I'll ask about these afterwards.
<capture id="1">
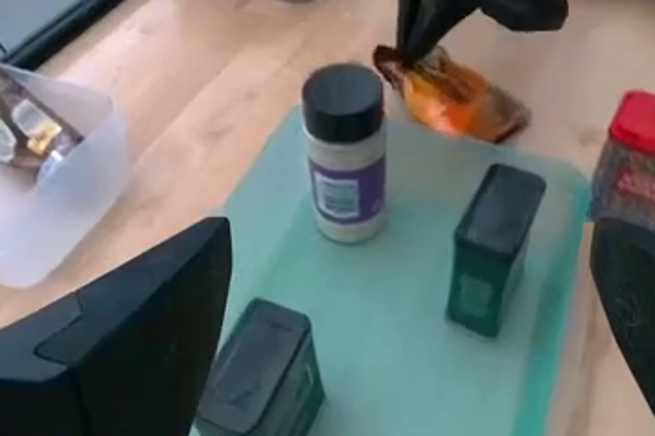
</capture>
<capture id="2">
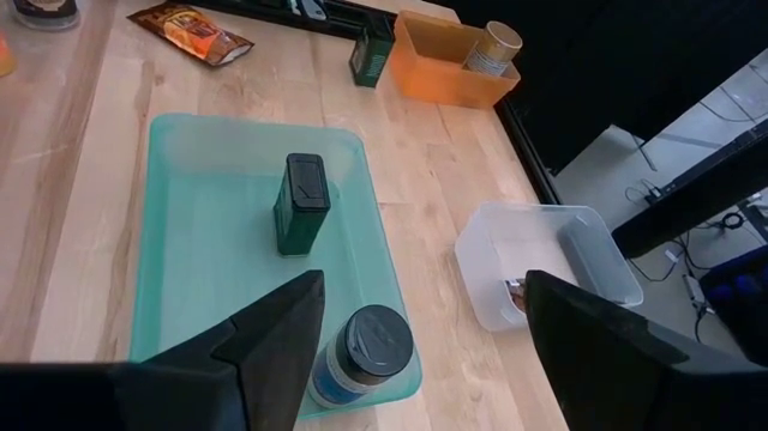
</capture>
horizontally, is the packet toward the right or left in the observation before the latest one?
Right.
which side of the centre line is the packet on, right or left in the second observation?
Left.
